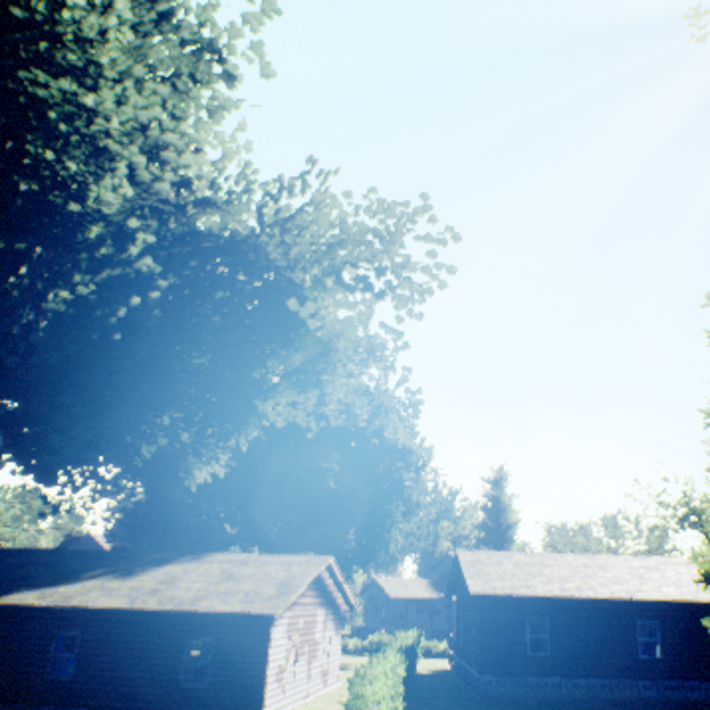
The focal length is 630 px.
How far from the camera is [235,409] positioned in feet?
72.6

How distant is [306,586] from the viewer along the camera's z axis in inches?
945

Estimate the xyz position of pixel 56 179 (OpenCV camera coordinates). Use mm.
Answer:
(-6101, -3580, 14173)

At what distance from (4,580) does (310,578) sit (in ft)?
39.2

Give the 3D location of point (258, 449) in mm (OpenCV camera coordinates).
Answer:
(-5507, 5753, 38261)

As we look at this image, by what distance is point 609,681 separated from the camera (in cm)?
2592

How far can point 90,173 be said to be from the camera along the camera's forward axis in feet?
46.9

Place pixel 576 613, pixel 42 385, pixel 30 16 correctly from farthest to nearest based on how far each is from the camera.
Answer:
pixel 576 613 > pixel 42 385 > pixel 30 16

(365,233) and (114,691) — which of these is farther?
(114,691)

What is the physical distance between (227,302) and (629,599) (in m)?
20.8

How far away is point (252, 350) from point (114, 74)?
30.4 ft

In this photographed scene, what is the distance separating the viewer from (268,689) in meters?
21.4

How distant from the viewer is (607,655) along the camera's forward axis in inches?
1039

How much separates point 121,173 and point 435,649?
143ft

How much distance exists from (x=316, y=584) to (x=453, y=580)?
1247 centimetres

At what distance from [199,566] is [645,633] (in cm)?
2387

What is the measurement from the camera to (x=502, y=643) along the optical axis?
26.9m

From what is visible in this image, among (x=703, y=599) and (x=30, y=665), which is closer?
(x=30, y=665)

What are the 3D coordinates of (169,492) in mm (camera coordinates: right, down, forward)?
(-13306, 10305, 47655)

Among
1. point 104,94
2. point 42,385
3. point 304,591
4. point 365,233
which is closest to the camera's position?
point 104,94

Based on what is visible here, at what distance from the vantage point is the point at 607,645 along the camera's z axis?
26.5 metres

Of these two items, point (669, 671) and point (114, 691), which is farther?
point (669, 671)

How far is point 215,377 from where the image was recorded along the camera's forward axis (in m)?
21.8
